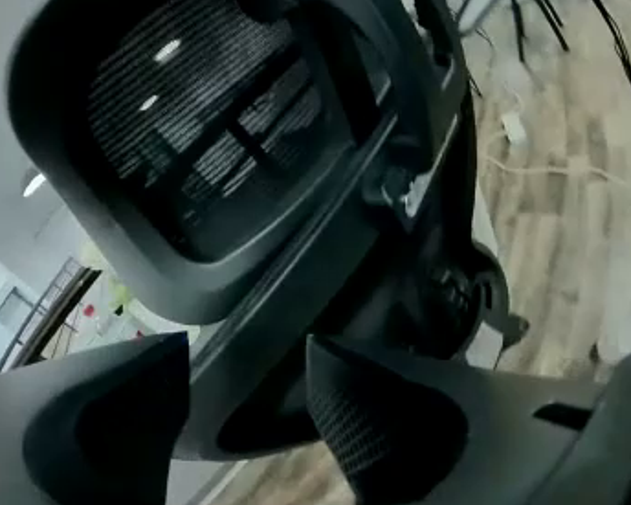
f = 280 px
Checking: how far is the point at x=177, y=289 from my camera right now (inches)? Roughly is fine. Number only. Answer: 6
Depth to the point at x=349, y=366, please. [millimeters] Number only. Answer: 85
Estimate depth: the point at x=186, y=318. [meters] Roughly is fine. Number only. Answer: 0.15
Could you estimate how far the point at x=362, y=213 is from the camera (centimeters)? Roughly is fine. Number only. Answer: 16
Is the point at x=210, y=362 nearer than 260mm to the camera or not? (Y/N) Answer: Y
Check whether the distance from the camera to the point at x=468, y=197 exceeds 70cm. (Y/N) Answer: N
